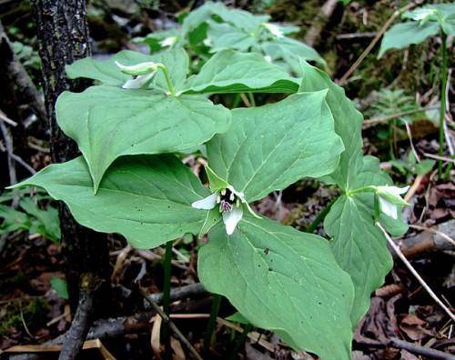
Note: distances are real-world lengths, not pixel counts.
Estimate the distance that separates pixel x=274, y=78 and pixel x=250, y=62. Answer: Roughly 3.1 centimetres
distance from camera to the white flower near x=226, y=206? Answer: Roughly 43.1 centimetres
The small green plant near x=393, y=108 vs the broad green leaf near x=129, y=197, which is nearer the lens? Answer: The broad green leaf
